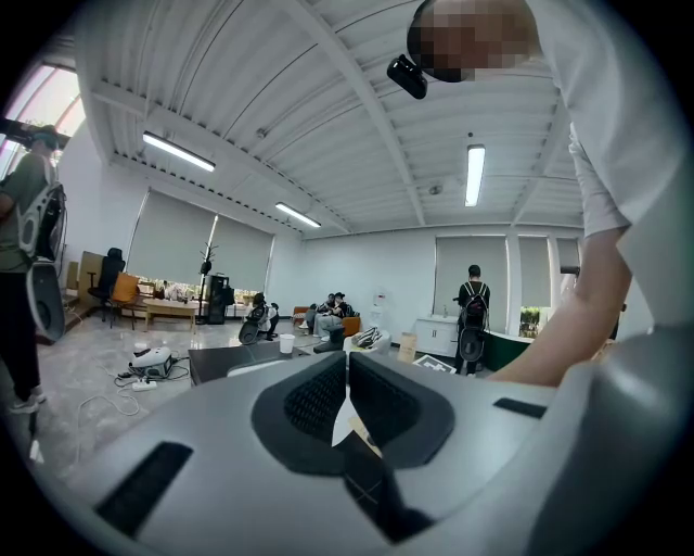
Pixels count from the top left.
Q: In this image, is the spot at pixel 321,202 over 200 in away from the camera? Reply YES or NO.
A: NO
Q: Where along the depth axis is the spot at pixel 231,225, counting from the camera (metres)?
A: 3.622 m
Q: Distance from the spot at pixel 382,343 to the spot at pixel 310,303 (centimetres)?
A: 288.9 cm
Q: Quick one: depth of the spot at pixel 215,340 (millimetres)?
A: 2183 mm
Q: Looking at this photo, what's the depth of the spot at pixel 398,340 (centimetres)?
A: 341.2 cm
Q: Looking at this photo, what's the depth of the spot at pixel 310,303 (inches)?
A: 186.4 in
